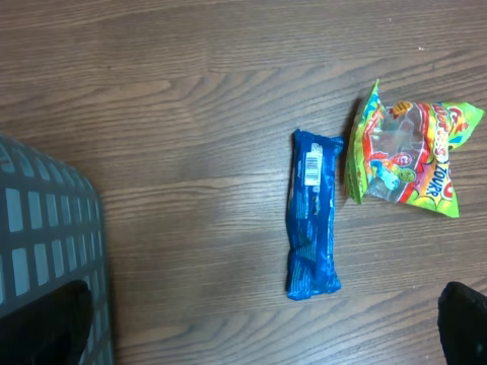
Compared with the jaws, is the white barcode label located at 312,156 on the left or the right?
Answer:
Right.
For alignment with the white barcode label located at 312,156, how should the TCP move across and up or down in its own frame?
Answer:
5.8 centimetres to the right / 6.3 centimetres down.
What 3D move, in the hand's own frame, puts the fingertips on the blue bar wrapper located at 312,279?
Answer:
5.8 centimetres to the right / 18.5 centimetres down / 21.2 centimetres forward.
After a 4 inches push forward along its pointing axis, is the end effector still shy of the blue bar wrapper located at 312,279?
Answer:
Yes.
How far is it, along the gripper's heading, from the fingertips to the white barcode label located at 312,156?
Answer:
Approximately 27.5 centimetres.
